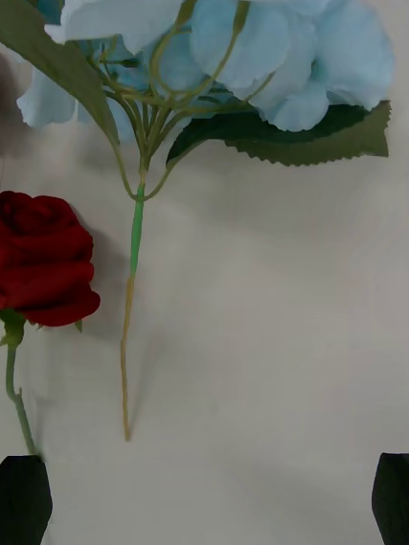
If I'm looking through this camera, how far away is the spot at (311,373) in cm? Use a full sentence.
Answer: In camera coordinates, the spot at (311,373) has a depth of 21.3 cm.
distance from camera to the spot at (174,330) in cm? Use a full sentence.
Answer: The camera is separated from the spot at (174,330) by 23.3 cm.
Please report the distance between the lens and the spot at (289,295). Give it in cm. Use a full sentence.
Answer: The distance from the camera to the spot at (289,295) comes out to 20.9 cm.
